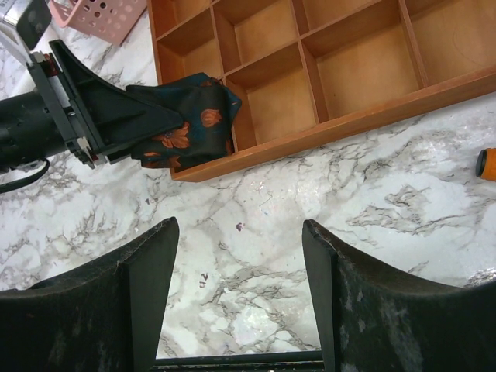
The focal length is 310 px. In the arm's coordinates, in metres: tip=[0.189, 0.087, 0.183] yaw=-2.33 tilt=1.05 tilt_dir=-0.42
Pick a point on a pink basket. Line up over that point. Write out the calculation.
Pink basket: at (109, 19)
Spot straight below the gripper: (333, 220)
Gap right in the image ≈ -0.291 m
Gap up in the image ≈ 0.282 m
Image right, in the arm's axes = (cos(yaw), sin(yaw)) = (cos(-2.33), sin(-2.33)) = (-0.688, -0.725)
Image up, in the arm's axes = (-sin(yaw), cos(yaw)) = (0.725, -0.688)
Move = gap right × image right + gap up × image up = -0.291 × (-0.688, -0.725) + 0.282 × (0.725, -0.688) = (0.405, 0.017) m
New position = tip + move = (0.189, 0.087) + (0.405, 0.017) = (0.594, 0.104) m
Distance to move = √(0.405² + 0.017²) = 0.405 m
Already lined up (within 0.02 m)? 0.405 ≥ 0.02, so no
